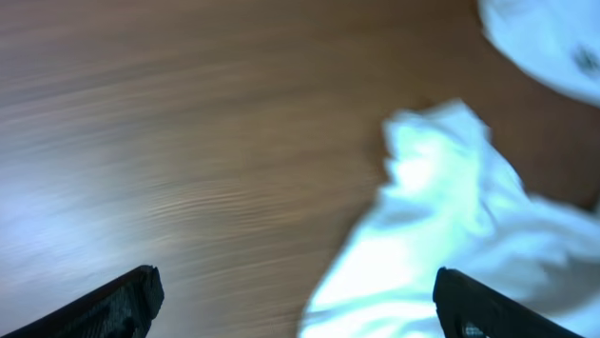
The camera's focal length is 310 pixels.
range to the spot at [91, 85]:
0.270 metres
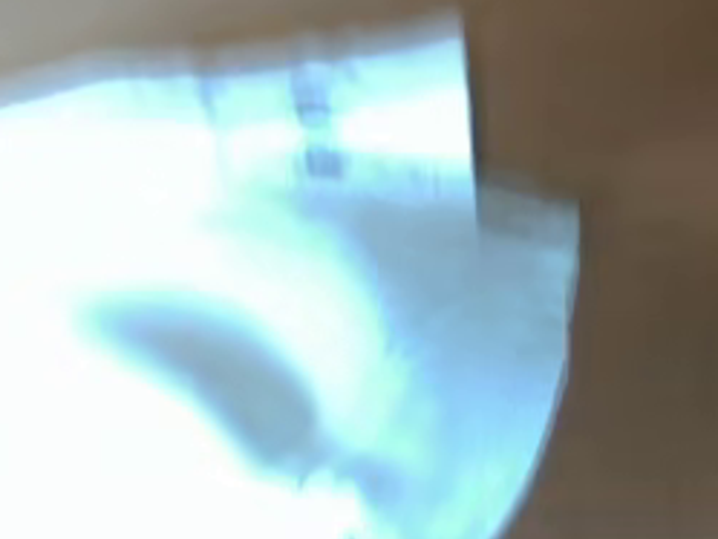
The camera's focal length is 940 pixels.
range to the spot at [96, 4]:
0.386 metres
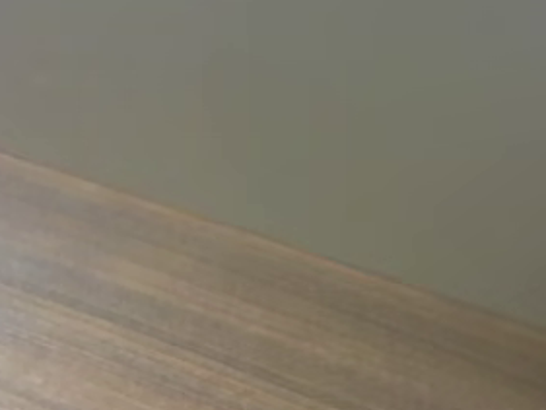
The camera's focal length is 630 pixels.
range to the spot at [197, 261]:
0.573 metres
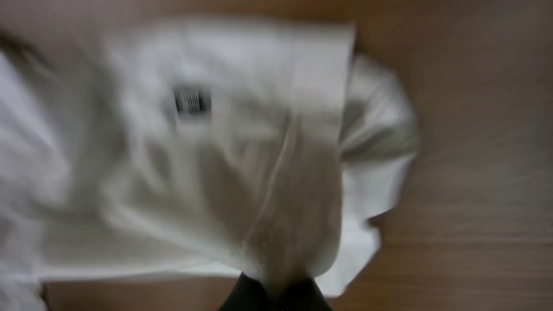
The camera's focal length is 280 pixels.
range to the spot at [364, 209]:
0.157 metres
